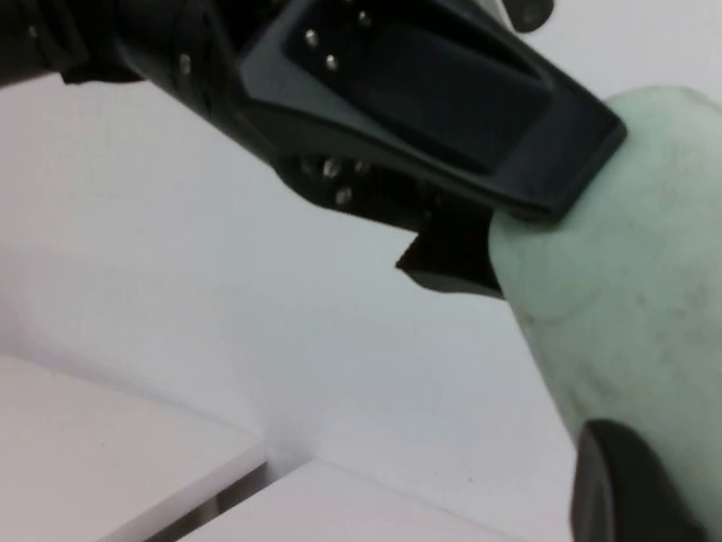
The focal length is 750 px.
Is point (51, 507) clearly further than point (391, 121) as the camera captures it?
Yes

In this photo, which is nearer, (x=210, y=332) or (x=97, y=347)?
(x=210, y=332)

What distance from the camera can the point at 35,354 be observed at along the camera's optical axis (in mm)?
1172

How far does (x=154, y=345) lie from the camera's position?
98.1 centimetres

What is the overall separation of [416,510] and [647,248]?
673 millimetres

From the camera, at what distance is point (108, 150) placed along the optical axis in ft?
3.000

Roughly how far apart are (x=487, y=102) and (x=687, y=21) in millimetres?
434

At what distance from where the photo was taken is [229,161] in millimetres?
796

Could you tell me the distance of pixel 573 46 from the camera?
21.89 inches

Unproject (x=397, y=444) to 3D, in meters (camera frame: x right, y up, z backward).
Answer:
(0.038, -0.179, -0.779)

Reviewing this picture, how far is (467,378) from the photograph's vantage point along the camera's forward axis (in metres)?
0.703

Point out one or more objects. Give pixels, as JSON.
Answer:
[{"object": "pale mint-green speckled plastic tumbler", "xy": [652, 299]}]

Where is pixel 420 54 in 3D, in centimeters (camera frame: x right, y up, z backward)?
(1.2, 4.3, -15.1)

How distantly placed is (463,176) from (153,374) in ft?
3.025

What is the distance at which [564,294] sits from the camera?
0.443ft

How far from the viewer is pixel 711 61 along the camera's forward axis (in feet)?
1.657

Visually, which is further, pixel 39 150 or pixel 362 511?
pixel 39 150

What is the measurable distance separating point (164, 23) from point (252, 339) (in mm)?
682
